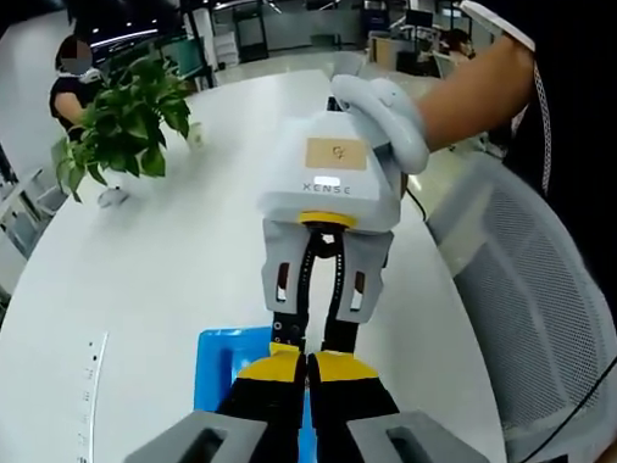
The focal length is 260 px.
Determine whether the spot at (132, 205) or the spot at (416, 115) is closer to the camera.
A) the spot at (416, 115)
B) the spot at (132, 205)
A
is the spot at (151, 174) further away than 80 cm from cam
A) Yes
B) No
B
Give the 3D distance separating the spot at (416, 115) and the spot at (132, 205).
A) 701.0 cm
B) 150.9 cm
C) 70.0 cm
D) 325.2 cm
C
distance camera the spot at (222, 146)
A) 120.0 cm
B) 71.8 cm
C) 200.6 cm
B
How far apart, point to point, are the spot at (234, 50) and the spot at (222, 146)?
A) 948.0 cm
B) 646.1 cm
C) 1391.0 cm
B
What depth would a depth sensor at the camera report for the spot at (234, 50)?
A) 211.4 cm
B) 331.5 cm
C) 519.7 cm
C
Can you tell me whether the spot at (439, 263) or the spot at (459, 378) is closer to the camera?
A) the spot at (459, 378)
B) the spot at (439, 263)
A
